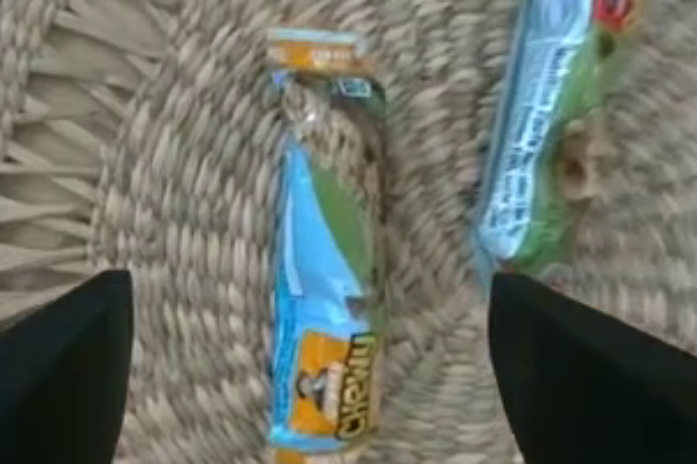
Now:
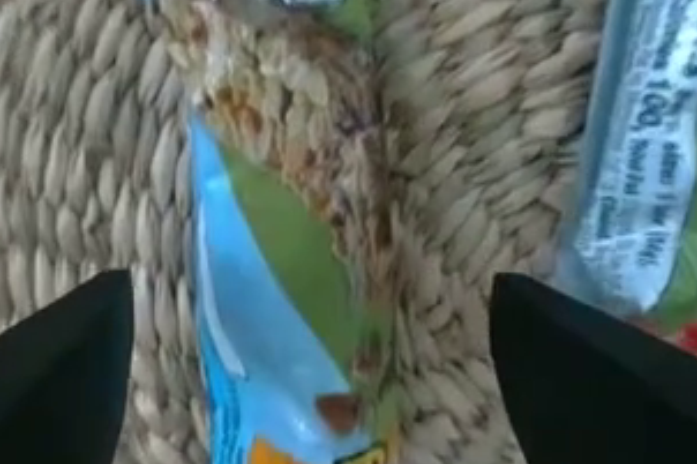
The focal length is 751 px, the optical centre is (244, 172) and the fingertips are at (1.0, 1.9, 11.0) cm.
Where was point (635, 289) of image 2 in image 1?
[504, 248]
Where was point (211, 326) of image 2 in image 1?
[286, 266]
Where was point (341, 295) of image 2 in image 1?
[361, 244]
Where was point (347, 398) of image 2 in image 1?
[360, 299]
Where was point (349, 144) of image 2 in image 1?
[369, 167]
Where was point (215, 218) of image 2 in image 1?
[299, 198]
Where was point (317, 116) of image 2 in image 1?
[355, 150]
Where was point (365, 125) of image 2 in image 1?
[377, 159]
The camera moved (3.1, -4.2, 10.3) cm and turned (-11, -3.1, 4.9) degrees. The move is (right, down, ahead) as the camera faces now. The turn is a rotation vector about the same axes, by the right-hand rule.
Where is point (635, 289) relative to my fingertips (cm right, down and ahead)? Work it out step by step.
Same point in image 1: (504, 248)
Lens distortion: small
Corrected for the turn = (504, 248) rotated by (11, 3.1, -4.9) degrees = (550, 79)
Disparity in y = 79 - 289 = -210 px
Pixels from centre = 79 - 172 = -93 px
Depth = (focal length * move down - pixels from centre * move ahead) / disparity = (751 * (-4.2) - (-93) * 10.3) / (-210) = (-3154.2 - (-957.9)) / (-210) = -2196.3 / (-210) = 10.5 cm
Right of the camera = (x - centre x) * depth / focal length = (635 - 244) * 10.5 / 751 = 5.5 cm
Down from the camera = (y - centre y) * depth / focal length = (289 - 172) * 10.5 / 751 = 1.6 cm
Offset = (right, down, depth) - fingertips = (5.5, 1.6, 10.5) - (1.0, 1.9, 11.0) = (4.5, -0.3, -0.5) cm
Would the fingertips close on that exact spot? maybe
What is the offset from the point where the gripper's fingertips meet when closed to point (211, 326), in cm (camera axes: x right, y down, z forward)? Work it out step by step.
Same point in image 1: (286, 266)
Lens distortion: small
Corrected for the turn = (286, 266) rotated by (11, 3.1, -4.9) degrees = (328, 116)
Disparity in y = 116 - 326 = -210 px
Pixels from centre = 116 - 172 = -56 px
Depth = (focal length * move down - pixels from centre * move ahead) / disparity = (751 * (-4.2) - (-56) * 10.3) / (-210) = (-3154.2 - (-576.8)) / (-210) = -2577.4 / (-210) = 12.3 cm
Right of the camera = (x - centre x) * depth / focal length = (211 - 244) * 12.3 / 751 = -0.5 cm
Down from the camera = (y - centre y) * depth / focal length = (326 - 172) * 12.3 / 751 = 2.5 cm
Offset = (right, down, depth) - fingertips = (-0.5, 2.5, 12.3) - (1.0, 1.9, 11.0) = (-1.5, 0.6, 1.3) cm
Would the fingertips close on that exact spot? maybe
